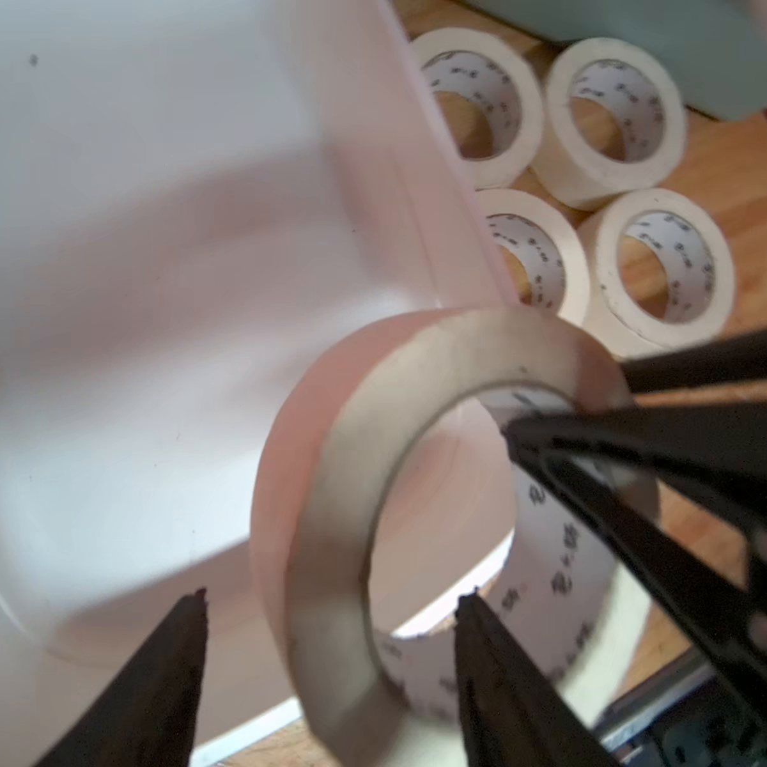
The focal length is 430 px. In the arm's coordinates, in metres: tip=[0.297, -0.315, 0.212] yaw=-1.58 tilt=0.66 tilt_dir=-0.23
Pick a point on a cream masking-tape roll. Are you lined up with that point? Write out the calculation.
Cream masking-tape roll: at (604, 70)
Going straight down, the gripper lands at: (322, 614)
Error right in the picture ≈ 0.245 m
Error up in the picture ≈ 0.302 m
Picture right, in the arm's axes = (cos(yaw), sin(yaw)) = (cos(-1.58), sin(-1.58)) = (-0.009, -1.000)
Picture up, in the arm's axes = (-sin(yaw), cos(yaw)) = (1.000, -0.009)
Move = error right · picture right + error up · picture up = 0.245 · (-0.009, -1.000) + 0.302 · (1.000, -0.009) = (0.300, -0.248) m
New position = tip + move = (0.297, -0.315) + (0.300, -0.248) = (0.597, -0.563) m
Length of the move = √(0.300² + (-0.248)²) = 0.389 m
Lined up (within 0.02 m)? 0.389 ≥ 0.02, so no
